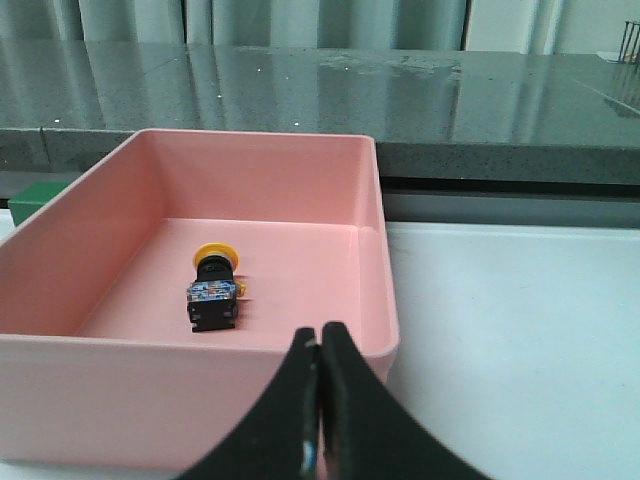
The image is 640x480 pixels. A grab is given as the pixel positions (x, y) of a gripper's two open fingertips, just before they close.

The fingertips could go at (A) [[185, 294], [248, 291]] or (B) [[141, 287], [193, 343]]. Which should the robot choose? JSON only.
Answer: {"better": "A", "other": "slips"}

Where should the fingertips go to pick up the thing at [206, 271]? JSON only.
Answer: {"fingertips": [[172, 297], [256, 284]]}

